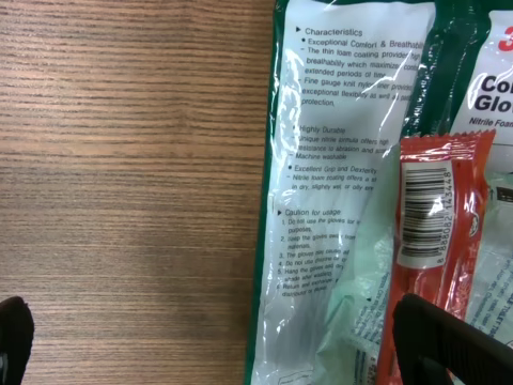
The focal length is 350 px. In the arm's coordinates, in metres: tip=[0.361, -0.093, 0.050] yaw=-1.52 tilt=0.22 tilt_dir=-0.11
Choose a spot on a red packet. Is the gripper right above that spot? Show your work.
Red packet: pixel (444, 187)
Spot straight below the gripper: (206, 236)
Error right in the picture ≈ 0.068 m
Error up in the picture ≈ 0.034 m
Picture right, in the arm's axes = (cos(yaw), sin(yaw)) = (cos(-1.52), sin(-1.52)) = (0.051, -0.999)
Picture up, in the arm's axes = (-sin(yaw), cos(yaw)) = (0.999, 0.051)
Move = error right × picture right + error up × picture up = 0.068 × (0.051, -0.999) + 0.034 × (0.999, 0.051) = (0.037, -0.066) m
Goal = tip + move = (0.361, -0.093) + (0.037, -0.066) = (0.398, -0.159) m
Distance to move = √(0.037² + (-0.066)²) = 0.076 m
Lined up (within 0.02 m)? 0.076 ≥ 0.02, so no
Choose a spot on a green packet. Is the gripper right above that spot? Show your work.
Green packet: pixel (506, 309)
Spot straight below the gripper: (206, 236)
Error right in the picture ≈ 0.109 m
Error up in the picture ≈ -0.016 m
Picture right, in the arm's axes = (cos(yaw), sin(yaw)) = (cos(-1.52), sin(-1.52)) = (0.051, -0.999)
Picture up, in the arm's axes = (-sin(yaw), cos(yaw)) = (0.999, 0.051)
Move = error right × picture right + error up × picture up = 0.109 × (0.051, -0.999) + (-0.016) × (0.999, 0.051) = (-0.010, -0.110) m
Goal = tip + move = (0.361, -0.093) + (-0.010, -0.110) = (0.351, -0.203) m
Distance to move = √((-0.010)² + (-0.110)²) = 0.110 m
Lined up (within 0.02 m)? 0.110 ≥ 0.02, so no
